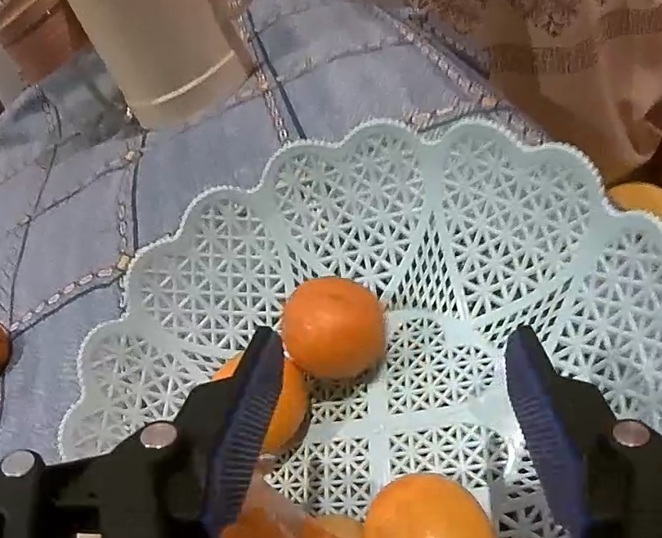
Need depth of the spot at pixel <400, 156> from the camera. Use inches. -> 8.1 inches
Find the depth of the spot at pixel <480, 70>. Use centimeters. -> 54.6 centimeters
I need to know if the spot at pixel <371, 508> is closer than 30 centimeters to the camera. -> yes
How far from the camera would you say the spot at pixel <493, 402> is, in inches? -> 6.8 inches
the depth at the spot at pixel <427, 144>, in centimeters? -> 19.7 centimeters
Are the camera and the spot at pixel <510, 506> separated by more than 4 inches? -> yes
